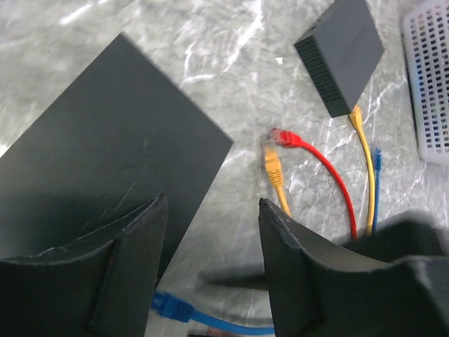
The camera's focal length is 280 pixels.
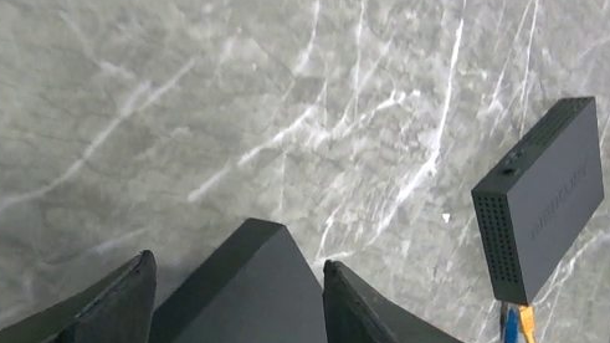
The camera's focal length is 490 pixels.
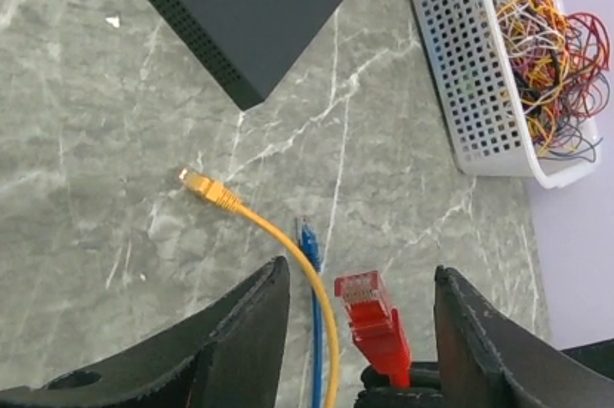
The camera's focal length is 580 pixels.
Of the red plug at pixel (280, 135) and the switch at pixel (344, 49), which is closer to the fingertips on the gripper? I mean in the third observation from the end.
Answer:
The red plug.
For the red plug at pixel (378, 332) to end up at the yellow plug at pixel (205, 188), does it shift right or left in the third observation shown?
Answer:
Left.
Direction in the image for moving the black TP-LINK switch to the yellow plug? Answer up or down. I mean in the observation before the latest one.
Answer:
Down.
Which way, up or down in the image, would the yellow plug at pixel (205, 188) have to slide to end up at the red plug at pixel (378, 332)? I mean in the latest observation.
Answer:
Down.
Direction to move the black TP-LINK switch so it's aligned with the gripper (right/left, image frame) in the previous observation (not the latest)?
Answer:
Left.
